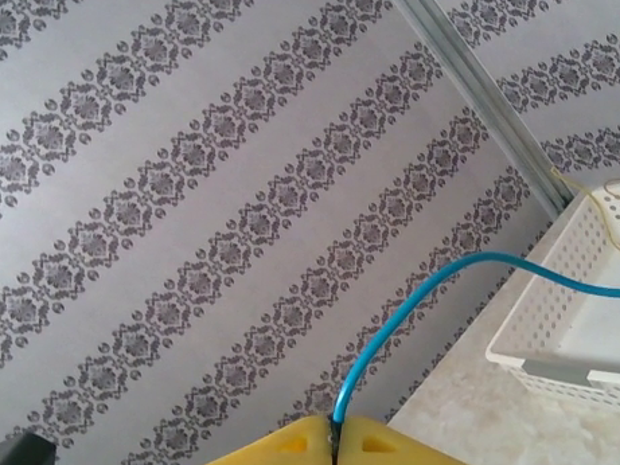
(1) What is the Euclidean distance between the spot at <397, 165> and the spot at <253, 387> in millimetres? Roughly is fine.
Solution: Roughly 409 millimeters in a straight line.
(2) Give me the range from the camera to the spot at <229, 151>. Use millimetres. Roughly is fine.
Solution: Depth: 761 millimeters.
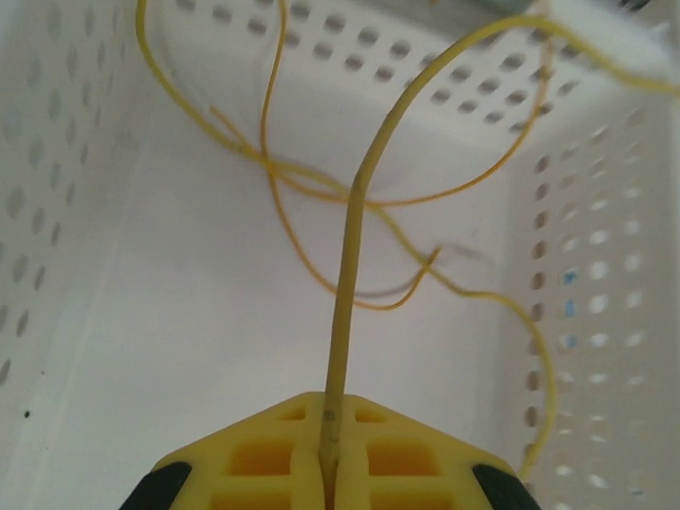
(3) What is the Euclidean distance between the spot at <20, 292> and the spot at <175, 223> in millimetres? Roughly is fine.
Solution: Roughly 62 millimeters in a straight line.
(4) Give me the range from the camera to the spot at <580, 241>. Use millimetres. Roughly is fine.
Solution: Depth: 187 millimeters.
